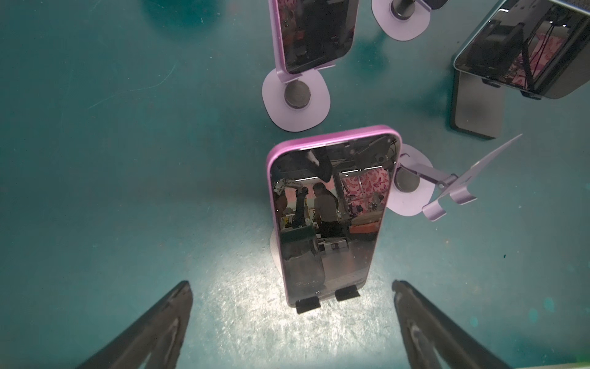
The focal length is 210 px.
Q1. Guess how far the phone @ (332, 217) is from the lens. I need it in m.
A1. 0.124

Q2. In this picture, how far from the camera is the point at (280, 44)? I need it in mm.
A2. 172

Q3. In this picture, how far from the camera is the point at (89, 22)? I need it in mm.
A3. 241

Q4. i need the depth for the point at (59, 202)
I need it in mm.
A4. 219

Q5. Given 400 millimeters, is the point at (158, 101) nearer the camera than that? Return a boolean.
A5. True

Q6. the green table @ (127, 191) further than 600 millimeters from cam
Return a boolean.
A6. False

